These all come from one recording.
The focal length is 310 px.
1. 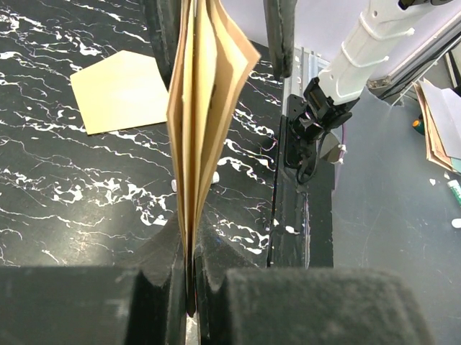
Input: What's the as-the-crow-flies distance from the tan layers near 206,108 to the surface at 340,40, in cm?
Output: 84.6 centimeters.
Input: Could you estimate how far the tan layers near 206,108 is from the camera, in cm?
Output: 8.6 centimeters.
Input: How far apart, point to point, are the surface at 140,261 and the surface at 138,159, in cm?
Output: 45.0 centimeters.
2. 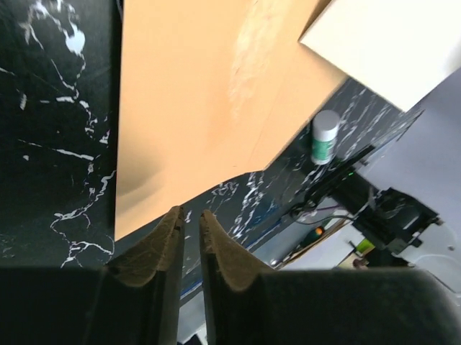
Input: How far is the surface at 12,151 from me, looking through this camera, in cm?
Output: 9.4 centimeters.
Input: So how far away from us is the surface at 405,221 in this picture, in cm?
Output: 48.5 centimeters.
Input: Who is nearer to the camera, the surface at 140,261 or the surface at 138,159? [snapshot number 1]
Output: The surface at 140,261.
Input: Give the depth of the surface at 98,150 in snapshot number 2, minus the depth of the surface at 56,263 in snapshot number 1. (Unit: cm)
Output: -26.8 centimeters.
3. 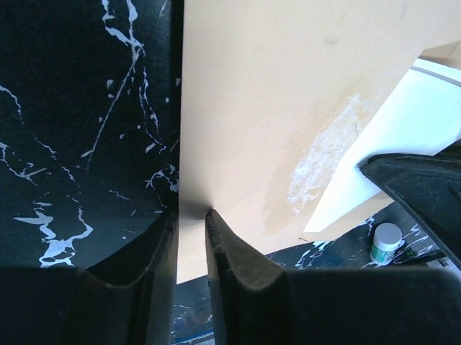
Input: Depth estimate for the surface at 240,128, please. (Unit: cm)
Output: 11.5 centimeters.
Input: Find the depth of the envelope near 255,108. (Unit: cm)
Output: 11.0 centimeters.
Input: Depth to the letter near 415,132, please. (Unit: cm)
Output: 15.8 centimeters.
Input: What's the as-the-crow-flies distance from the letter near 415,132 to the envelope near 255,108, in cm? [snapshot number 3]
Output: 9.3 centimeters.
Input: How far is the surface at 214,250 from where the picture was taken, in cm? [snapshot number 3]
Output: 9.5 centimeters.
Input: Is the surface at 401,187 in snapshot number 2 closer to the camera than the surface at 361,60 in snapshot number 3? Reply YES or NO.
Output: NO.
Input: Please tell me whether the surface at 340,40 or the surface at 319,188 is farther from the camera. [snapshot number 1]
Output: The surface at 340,40.
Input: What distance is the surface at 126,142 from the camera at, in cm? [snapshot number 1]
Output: 51.5 centimeters.
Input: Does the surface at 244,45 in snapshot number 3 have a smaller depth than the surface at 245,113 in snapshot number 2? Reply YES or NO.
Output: YES.
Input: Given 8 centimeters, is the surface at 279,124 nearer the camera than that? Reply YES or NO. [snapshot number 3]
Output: NO.
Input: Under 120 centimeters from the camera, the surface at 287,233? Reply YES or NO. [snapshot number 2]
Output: YES.
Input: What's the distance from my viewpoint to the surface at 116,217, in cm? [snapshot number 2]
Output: 16.3 centimeters.
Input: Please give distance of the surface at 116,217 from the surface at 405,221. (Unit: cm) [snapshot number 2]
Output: 45.4 centimeters.
